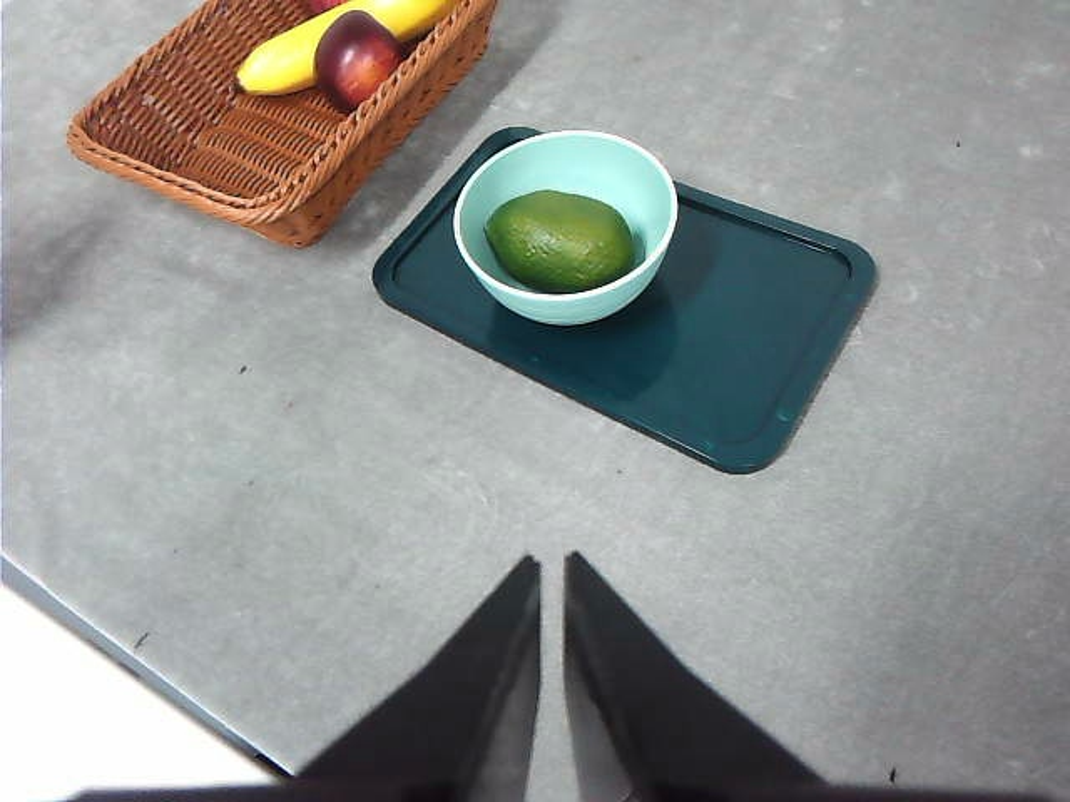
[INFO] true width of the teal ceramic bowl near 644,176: 118 mm
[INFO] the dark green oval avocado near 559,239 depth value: 404 mm
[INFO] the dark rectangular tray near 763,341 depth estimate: 414 mm
